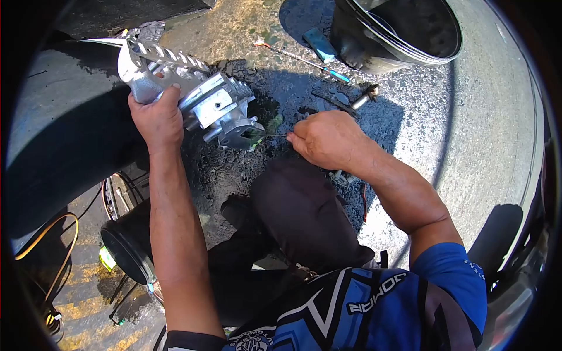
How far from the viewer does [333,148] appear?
0.776 feet

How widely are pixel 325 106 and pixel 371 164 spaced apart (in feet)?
1.243

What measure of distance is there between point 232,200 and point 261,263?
1.502ft

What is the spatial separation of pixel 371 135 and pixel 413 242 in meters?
0.437

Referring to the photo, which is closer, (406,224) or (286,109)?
(406,224)

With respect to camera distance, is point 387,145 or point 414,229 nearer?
point 414,229

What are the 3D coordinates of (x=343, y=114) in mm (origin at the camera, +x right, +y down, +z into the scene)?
(96, -108, 253)

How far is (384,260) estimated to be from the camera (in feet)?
1.338

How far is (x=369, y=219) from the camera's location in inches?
27.05

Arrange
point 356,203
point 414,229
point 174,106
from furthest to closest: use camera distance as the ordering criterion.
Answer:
1. point 356,203
2. point 414,229
3. point 174,106

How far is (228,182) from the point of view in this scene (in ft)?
2.241

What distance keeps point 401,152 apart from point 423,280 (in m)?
0.573

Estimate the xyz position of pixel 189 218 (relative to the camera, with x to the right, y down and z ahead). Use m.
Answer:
(-0.138, 0.053, 0.243)

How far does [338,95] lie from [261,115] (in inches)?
10.65

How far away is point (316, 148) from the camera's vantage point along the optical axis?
9.71 inches

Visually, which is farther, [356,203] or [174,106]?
[356,203]

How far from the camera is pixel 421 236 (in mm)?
214

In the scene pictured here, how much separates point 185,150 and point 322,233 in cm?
60.1

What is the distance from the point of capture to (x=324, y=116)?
0.799ft

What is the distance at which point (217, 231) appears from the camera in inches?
31.46

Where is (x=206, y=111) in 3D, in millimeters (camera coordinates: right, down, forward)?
(-114, -110, 243)

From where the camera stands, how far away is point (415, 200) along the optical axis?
22.0 centimetres

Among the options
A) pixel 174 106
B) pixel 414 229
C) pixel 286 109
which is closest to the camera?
pixel 174 106
